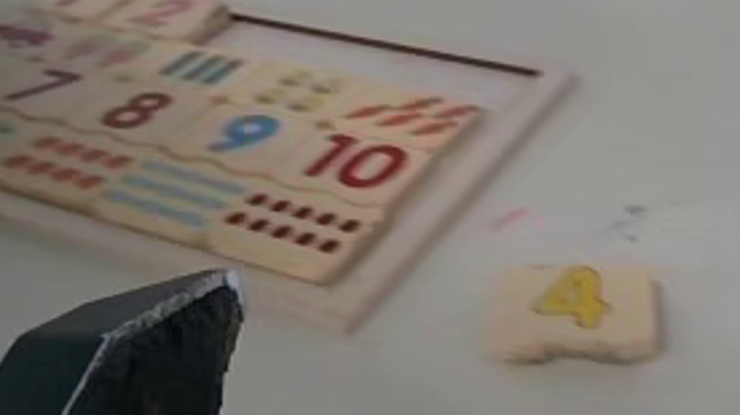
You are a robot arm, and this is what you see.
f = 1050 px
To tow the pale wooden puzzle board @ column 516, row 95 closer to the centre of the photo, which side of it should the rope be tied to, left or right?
left

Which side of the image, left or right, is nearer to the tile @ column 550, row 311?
right

